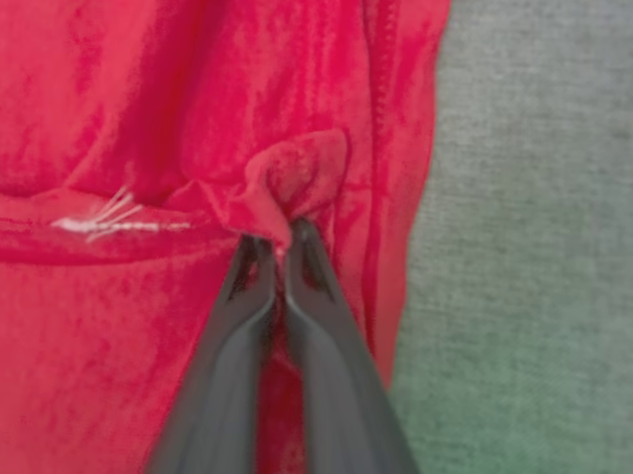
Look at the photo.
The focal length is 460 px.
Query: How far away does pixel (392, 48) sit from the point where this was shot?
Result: 10.1 centimetres
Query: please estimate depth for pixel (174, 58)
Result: 10.2 centimetres
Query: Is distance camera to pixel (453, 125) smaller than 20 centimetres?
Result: Yes
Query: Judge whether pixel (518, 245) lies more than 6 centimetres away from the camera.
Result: Yes
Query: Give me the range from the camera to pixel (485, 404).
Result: 9.5 centimetres
